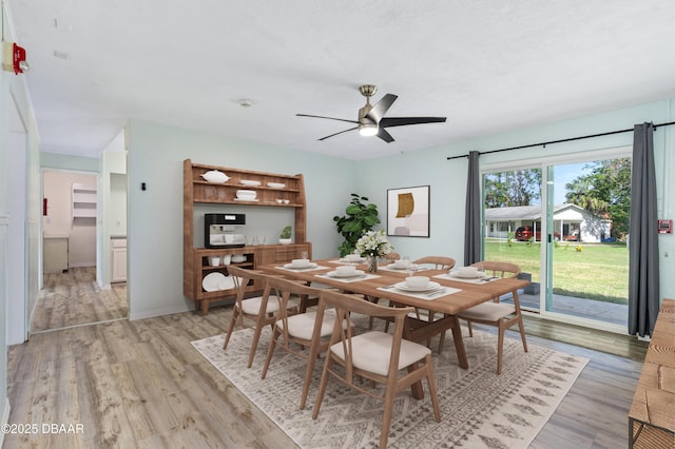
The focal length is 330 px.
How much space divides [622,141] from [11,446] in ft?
18.5

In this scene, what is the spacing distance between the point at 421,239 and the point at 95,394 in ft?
15.2

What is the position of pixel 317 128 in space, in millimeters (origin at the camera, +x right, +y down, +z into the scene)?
(-261, -1292, 4465)

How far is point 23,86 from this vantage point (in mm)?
2979

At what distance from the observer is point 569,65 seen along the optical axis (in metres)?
2.66

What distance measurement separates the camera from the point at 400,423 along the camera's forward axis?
79.0 inches

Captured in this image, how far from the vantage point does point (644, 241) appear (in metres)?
3.42

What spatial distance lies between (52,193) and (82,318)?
232 inches

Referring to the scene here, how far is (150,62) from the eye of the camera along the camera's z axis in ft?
8.79

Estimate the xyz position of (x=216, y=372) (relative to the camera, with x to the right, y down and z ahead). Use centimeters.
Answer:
(-98, 120, 270)

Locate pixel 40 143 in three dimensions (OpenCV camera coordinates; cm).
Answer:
(-483, -131, 542)

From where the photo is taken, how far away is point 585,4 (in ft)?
6.36

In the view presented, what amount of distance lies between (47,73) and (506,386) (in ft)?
14.8

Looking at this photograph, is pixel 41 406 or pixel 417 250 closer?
pixel 41 406

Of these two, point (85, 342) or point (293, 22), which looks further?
point (85, 342)

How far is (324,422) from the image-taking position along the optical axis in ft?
6.66

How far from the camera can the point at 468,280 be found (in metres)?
2.64

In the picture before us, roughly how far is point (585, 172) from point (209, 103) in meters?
4.47

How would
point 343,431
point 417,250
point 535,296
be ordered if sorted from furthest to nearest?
point 417,250 > point 535,296 > point 343,431

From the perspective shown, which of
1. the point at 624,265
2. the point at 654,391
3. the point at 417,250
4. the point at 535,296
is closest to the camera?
the point at 654,391

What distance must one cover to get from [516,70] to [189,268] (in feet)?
13.8

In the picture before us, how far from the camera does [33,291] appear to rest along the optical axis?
14.0 feet
